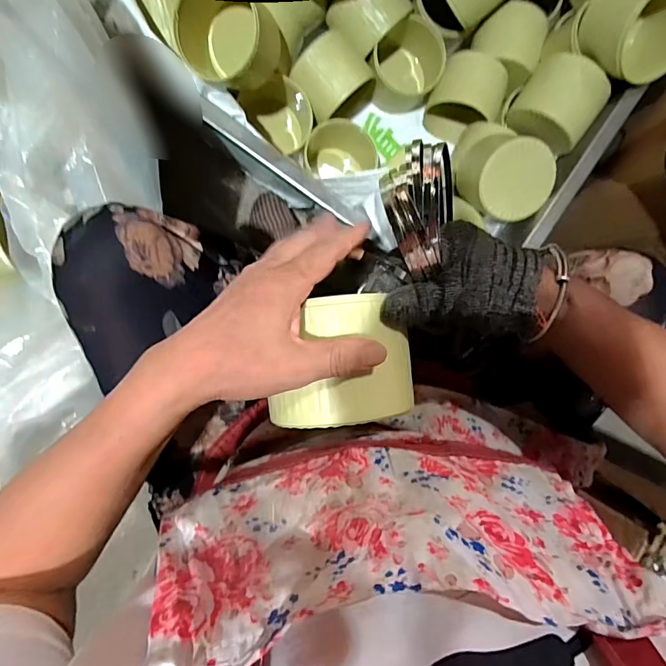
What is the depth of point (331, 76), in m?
0.596
